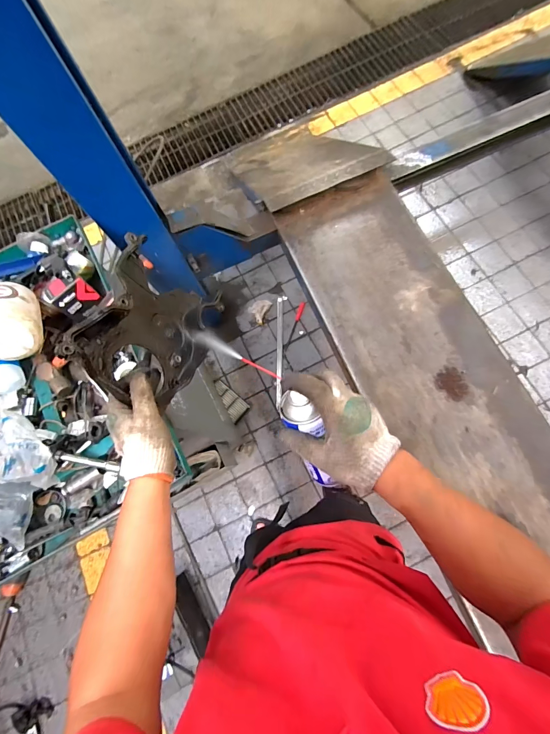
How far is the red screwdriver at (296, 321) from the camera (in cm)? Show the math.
Edges: (303, 301), (285, 350)
True size across the view ≈ 26.2 cm
Size in pixels = √((303 - 285)² + (350 - 301)²) = 52 px
Focal length ≈ 330 px
Depth = focal length · true size / size in pixels = 330 · 26.2 / 52 = 166.3 cm
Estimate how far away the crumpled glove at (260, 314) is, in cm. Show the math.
Edges: (268, 300), (256, 323)
True size across the view ≈ 13.4 cm
Size in pixels = √((268 - 256)² + (323 - 300)²) = 26 px
Depth = focal length · true size / size in pixels = 330 · 13.4 / 26 = 170.1 cm
